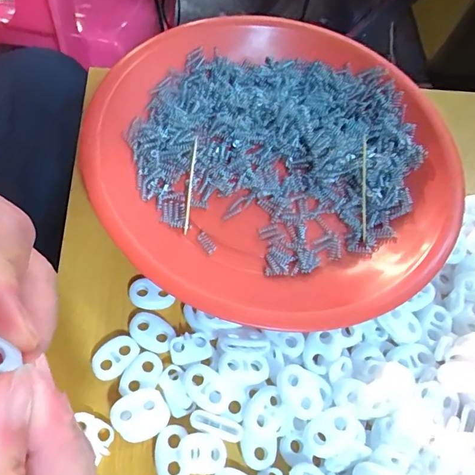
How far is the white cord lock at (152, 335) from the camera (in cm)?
19.6
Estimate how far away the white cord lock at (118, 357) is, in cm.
18.9
